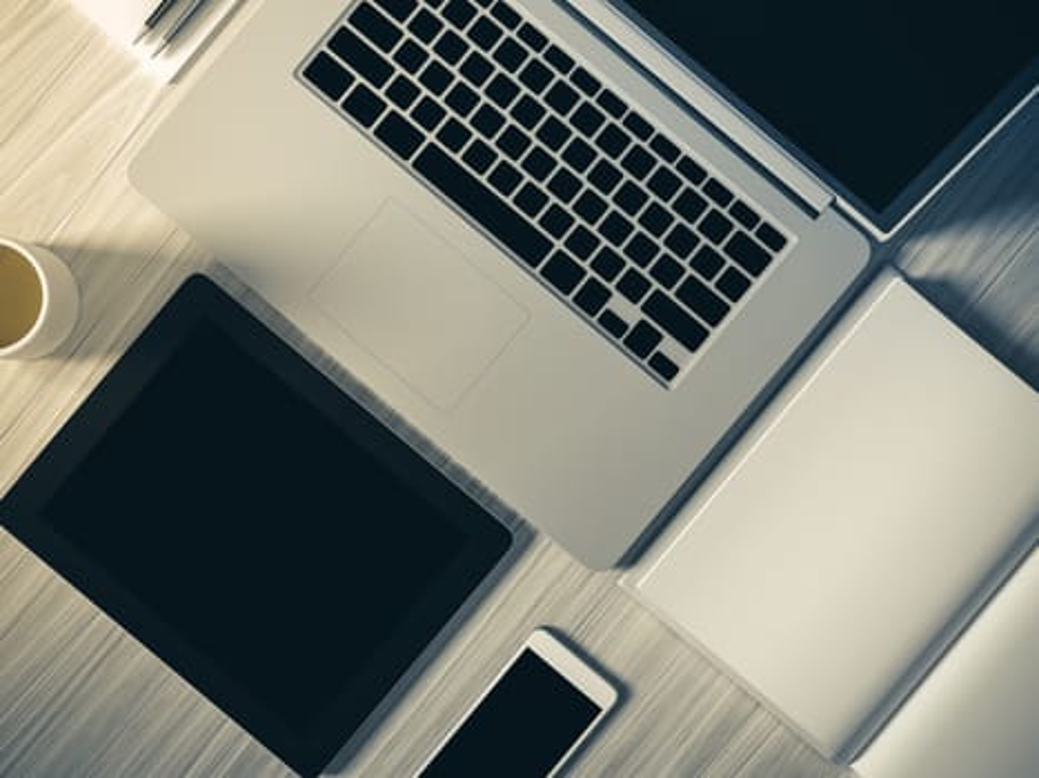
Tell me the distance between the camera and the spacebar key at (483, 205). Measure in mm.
~832 millimeters

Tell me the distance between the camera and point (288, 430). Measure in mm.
~860 millimeters

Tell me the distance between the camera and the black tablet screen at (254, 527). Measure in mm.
~863 millimeters

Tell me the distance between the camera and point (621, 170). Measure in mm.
~827 millimeters

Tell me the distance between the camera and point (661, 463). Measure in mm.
~839 millimeters

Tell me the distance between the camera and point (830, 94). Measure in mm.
~811 millimeters

